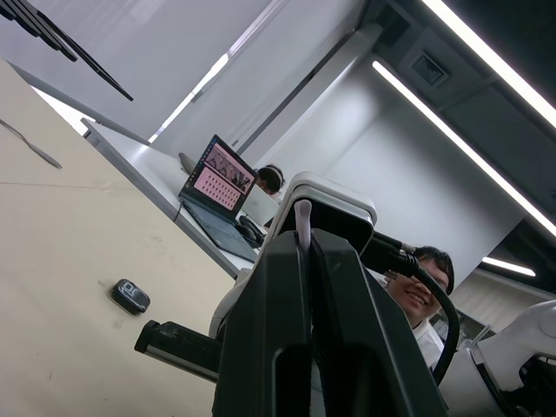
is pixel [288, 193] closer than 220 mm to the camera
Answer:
Yes
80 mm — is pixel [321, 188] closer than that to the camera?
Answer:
No
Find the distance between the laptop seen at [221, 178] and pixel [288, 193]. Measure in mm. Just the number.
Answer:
1119
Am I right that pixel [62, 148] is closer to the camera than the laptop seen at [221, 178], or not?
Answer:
Yes
